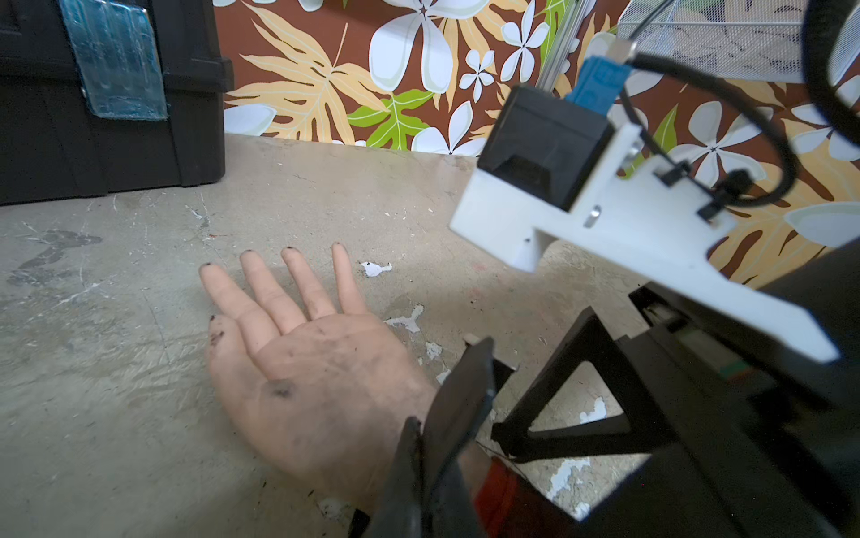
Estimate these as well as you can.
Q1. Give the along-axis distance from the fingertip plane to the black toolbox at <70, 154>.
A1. 7 inches

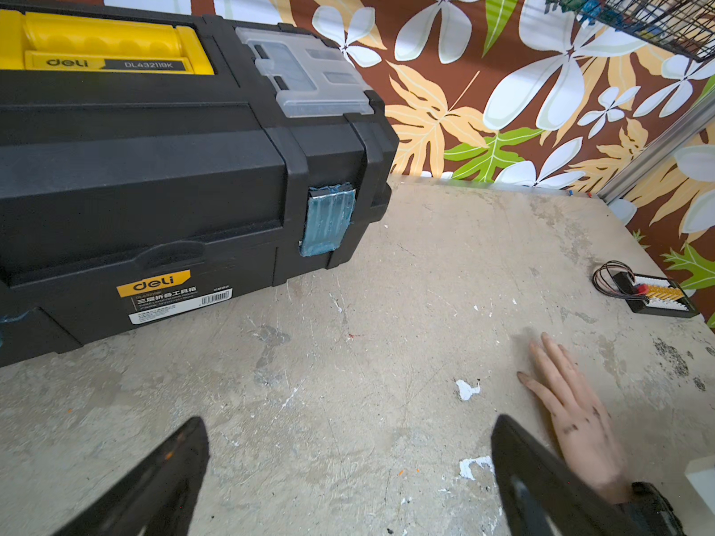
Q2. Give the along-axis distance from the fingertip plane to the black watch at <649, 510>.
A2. 3 inches

